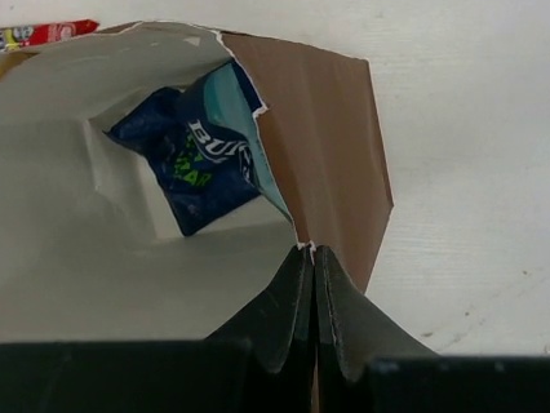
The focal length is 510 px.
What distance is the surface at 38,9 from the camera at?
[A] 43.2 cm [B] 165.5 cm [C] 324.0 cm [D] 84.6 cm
A
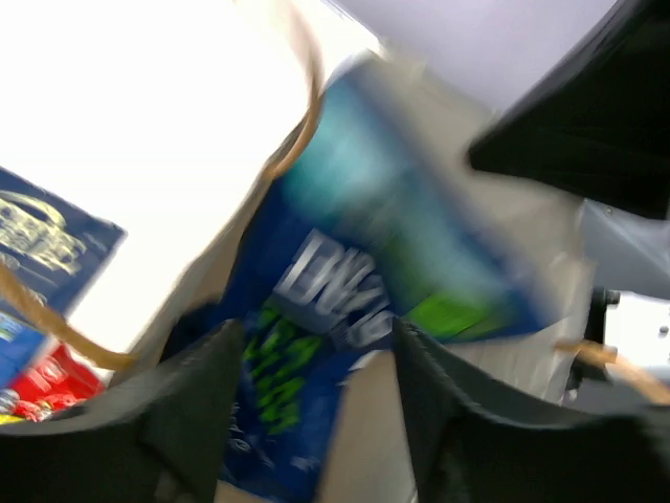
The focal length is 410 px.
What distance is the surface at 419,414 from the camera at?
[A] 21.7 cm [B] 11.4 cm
B
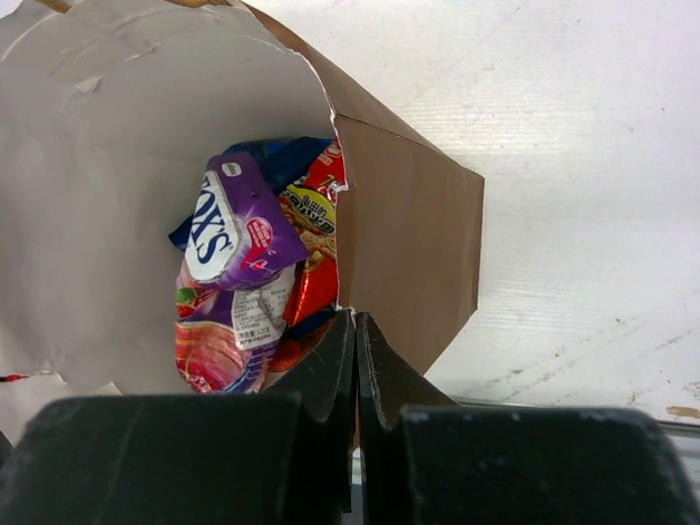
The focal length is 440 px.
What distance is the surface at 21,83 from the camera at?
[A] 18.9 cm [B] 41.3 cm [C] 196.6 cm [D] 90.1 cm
A
